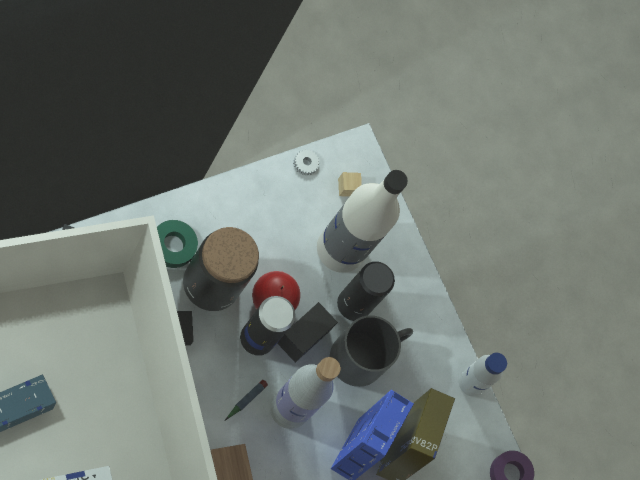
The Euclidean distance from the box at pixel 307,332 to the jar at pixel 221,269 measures 0.19 metres.
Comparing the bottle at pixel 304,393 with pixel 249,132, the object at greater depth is pixel 249,132.
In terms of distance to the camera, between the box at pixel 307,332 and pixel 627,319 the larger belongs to pixel 627,319.
